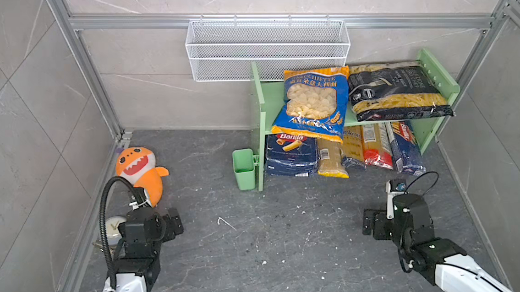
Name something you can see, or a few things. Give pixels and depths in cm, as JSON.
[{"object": "blue Barilla rigatoni box", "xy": [285, 154], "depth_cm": 92.0}, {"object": "blue orecchiette pasta bag", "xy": [314, 104], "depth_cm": 82.5}, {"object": "yellow spaghetti bag", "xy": [331, 151], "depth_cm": 96.1}, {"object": "dark penne pasta bag", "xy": [381, 90], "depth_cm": 85.7}, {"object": "white wire mesh basket", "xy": [235, 44], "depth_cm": 93.5}, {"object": "small green cup", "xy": [246, 161], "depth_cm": 103.2}]
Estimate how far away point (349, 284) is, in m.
0.875
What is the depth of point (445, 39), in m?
0.992
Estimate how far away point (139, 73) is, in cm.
110.9
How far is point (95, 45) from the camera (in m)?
1.013
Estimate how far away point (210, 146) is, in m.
1.187
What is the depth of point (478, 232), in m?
1.023
